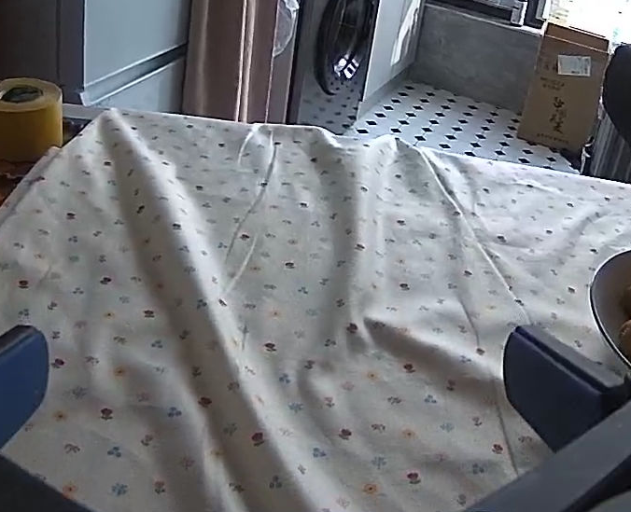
Query: Estimate how far from the lens the point at (x=122, y=216) is. Use meters.
Result: Around 0.515 meters
Query: Tell me whether the point at (x=545, y=193) is closer to the camera than the point at (x=237, y=19). Answer yes or no.
Result: Yes
Query: i need the depth for the point at (x=211, y=48)
Use meters.
Result: Around 1.349 meters
Query: how far away is the point at (x=161, y=221) from the camera in this shot
Use meters.
Result: Around 0.504 meters
Query: The point at (x=536, y=36) nearer to the lens than the point at (x=273, y=393)? Answer yes or no.
Result: No
Query: Could you work out the distance between the point at (x=122, y=216) and the point at (x=237, y=19)? Use meters.
Result: Around 0.927 meters
